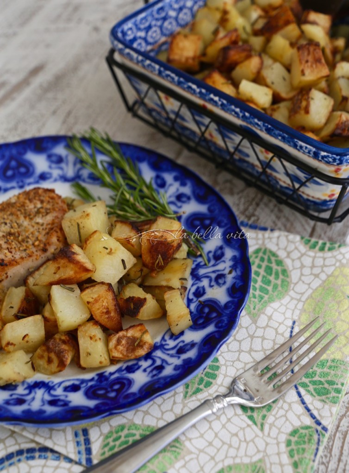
**Question:** Let me know whether the fresh rosemary sprig seen at (122, 184) exceeds 20 millimetres in width.
**Answer:** Yes.

**Question:** I'm about to grab the roasted potato cube seen at (66, 268). How wide is it?
**Answer:** That'd be about 21 millimetres.

**Question:** Could you check which is nearer to the camera, the fresh rosemary sprig seen at (122, 184) or the roasted potato cube seen at (66, 268)?
**Answer:** That would be the roasted potato cube.

**Question:** What would the roasted potato cube seen at (66, 268) measure tip to tip?
**Answer:** Roughly 35 millimetres at its longest.

